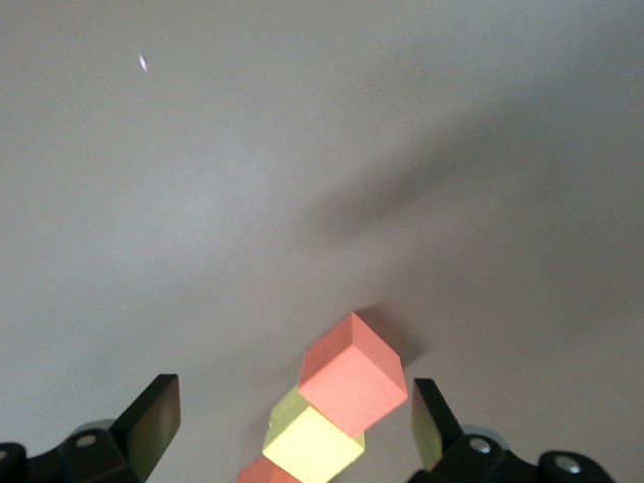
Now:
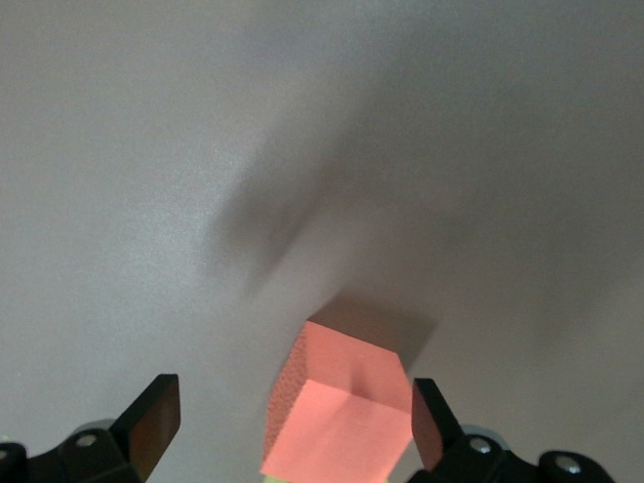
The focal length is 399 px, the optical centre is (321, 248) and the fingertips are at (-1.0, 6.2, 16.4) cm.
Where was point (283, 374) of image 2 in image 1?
[325, 339]
